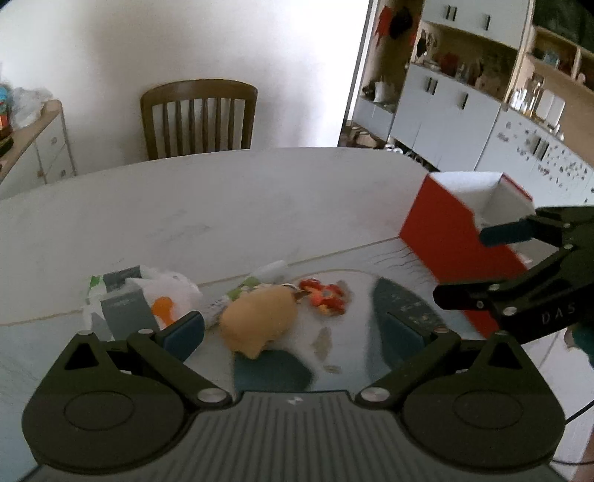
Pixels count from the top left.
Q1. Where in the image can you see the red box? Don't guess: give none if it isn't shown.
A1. column 451, row 237

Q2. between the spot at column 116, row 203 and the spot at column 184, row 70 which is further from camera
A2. spot at column 184, row 70

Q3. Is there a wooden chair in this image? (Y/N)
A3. Y

